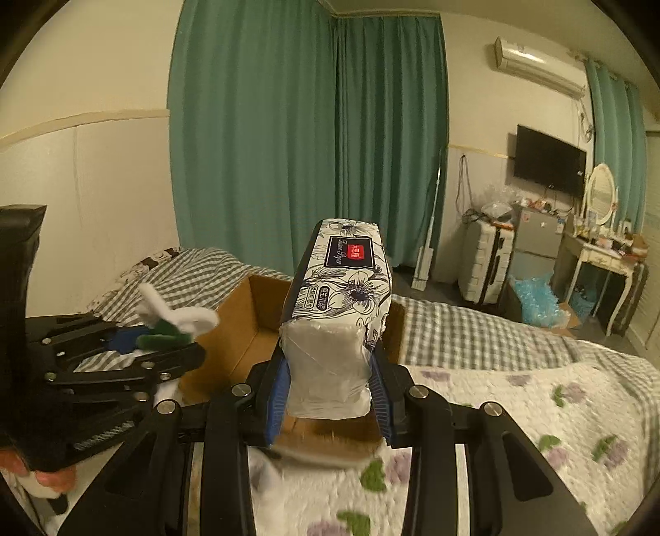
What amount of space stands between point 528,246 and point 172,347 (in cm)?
192.6

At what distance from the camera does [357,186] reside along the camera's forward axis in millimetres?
2085

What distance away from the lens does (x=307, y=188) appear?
1653mm

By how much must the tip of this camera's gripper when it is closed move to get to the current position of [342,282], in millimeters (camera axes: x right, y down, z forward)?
(5, -34, -9)

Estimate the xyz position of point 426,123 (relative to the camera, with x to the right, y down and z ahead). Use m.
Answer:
(0.787, -1.235, 1.678)

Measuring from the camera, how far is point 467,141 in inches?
62.19

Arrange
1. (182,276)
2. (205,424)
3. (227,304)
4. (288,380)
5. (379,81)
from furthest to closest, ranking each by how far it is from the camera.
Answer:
(379,81) → (182,276) → (227,304) → (288,380) → (205,424)

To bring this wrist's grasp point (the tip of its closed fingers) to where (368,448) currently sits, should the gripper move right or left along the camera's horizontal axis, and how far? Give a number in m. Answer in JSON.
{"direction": "right", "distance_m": 0.030}

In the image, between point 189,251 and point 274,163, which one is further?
point 274,163

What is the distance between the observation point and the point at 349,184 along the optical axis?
2082 millimetres

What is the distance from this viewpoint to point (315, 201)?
1801 mm

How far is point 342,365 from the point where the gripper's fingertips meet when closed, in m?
0.025

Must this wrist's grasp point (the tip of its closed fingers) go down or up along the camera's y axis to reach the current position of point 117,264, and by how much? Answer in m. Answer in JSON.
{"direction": "up", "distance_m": 0.072}

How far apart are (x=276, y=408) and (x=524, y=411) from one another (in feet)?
1.209

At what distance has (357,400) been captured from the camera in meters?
0.118

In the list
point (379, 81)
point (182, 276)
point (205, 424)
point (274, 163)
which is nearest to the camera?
point (205, 424)

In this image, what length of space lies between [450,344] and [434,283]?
183.0 cm

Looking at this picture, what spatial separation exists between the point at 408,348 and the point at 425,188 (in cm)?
187.1

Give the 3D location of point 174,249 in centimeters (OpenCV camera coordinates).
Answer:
(-51.2, -9.1, 72.7)

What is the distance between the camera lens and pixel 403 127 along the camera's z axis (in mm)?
1729

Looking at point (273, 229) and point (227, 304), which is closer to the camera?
point (227, 304)

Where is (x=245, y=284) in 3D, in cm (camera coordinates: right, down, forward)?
(-11.6, 1.1, 34.1)

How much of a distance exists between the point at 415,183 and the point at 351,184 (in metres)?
0.547

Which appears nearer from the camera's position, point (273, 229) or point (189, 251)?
point (189, 251)

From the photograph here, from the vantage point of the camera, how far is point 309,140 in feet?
5.034

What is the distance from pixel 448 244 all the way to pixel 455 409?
2.148m

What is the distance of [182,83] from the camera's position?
565 mm
